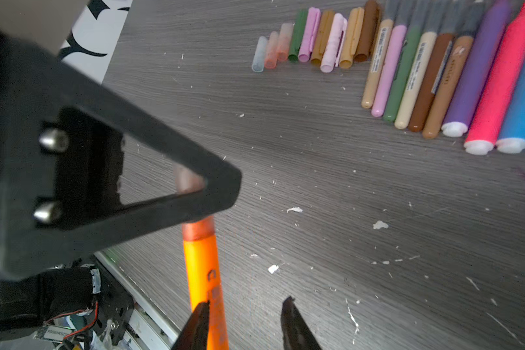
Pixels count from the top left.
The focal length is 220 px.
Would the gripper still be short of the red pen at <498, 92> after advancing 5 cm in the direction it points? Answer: Yes.
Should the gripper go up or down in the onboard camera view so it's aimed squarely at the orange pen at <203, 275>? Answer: Up.
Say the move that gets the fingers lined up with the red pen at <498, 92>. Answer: Right by 18 cm, up by 7 cm.
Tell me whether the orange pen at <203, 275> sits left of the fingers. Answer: Yes.
